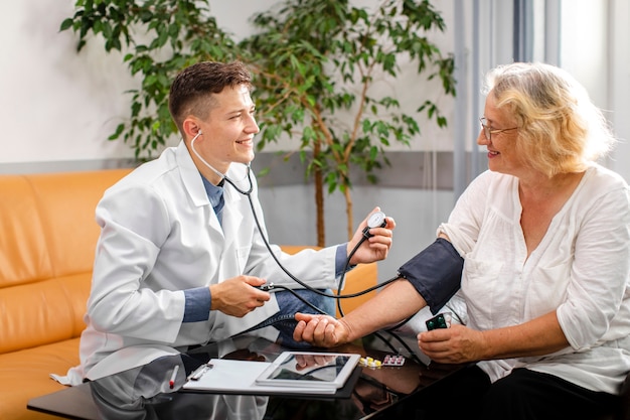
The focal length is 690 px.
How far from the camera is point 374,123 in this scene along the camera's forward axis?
3.15 metres

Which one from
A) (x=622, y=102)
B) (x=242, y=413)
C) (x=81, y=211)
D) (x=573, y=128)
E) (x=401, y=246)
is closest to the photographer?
(x=242, y=413)

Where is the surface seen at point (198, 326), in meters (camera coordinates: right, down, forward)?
(-0.29, 0.29, 1.72)

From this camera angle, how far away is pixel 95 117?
282 cm

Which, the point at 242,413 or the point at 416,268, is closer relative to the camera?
the point at 242,413

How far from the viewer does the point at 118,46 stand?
2705 millimetres

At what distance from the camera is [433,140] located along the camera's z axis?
3451mm

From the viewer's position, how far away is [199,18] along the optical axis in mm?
3156

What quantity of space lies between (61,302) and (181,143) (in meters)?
0.75

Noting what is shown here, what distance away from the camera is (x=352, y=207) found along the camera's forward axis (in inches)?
153

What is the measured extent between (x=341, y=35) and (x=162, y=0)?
112cm

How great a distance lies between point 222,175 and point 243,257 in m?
0.23

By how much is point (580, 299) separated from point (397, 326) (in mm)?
457

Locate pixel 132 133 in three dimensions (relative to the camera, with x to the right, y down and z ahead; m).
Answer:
(-0.75, -0.32, 2.85)

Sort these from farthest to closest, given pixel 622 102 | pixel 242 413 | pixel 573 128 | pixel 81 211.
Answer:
pixel 622 102
pixel 81 211
pixel 573 128
pixel 242 413

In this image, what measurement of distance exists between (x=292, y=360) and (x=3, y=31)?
1.82m

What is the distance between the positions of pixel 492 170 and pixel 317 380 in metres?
0.69

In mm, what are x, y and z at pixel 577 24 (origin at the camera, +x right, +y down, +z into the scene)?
(1054, -744, 2775)

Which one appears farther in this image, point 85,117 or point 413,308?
point 85,117

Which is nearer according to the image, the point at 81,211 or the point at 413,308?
the point at 413,308

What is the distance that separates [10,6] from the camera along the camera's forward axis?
2.49m

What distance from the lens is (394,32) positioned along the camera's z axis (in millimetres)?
3160

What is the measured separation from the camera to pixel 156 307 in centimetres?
152
